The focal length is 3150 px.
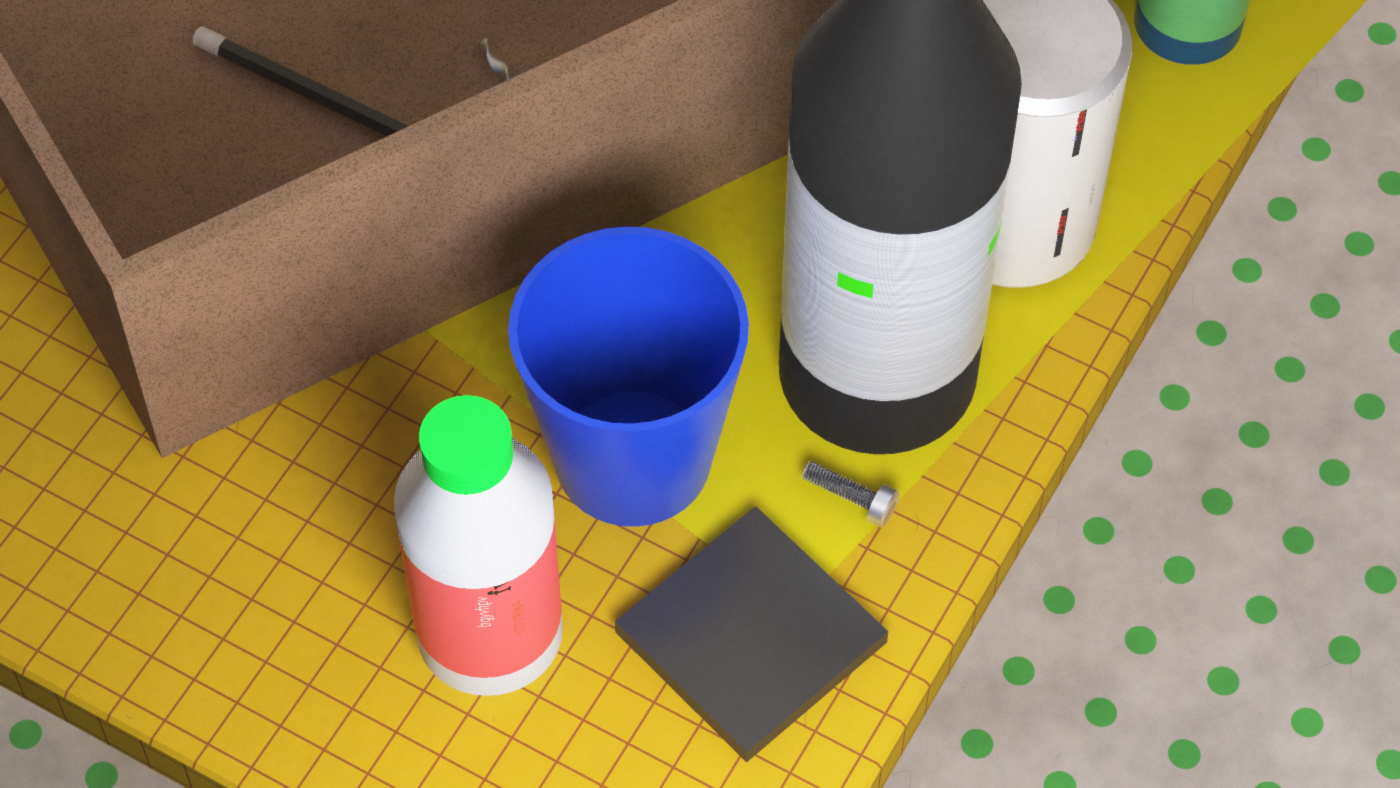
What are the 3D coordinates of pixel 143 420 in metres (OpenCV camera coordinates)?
(-0.208, 0.010, 1.180)

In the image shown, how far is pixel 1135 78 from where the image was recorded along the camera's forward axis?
4.173 ft

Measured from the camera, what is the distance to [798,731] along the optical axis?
1.126 meters

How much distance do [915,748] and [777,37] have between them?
0.815 meters

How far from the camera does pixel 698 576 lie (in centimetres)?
114.7

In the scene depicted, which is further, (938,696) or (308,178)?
(938,696)

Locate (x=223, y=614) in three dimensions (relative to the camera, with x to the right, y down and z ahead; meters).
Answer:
(-0.174, 0.080, 1.149)

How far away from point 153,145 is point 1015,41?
353mm

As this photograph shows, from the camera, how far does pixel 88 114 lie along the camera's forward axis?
125.8 cm

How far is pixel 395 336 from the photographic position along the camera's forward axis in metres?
1.202

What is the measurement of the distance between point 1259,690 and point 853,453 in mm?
816

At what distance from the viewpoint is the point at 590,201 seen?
3.941 feet

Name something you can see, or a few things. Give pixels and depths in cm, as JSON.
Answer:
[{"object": "bolt", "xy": [855, 492], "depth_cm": 116.3}, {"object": "bottle", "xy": [479, 550], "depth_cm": 104.4}]

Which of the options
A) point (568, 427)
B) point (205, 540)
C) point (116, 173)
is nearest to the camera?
point (568, 427)

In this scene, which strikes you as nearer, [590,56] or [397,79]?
[590,56]

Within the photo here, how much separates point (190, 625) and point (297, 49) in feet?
0.849

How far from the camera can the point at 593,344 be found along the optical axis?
1165 mm

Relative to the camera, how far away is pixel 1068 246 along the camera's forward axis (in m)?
1.201
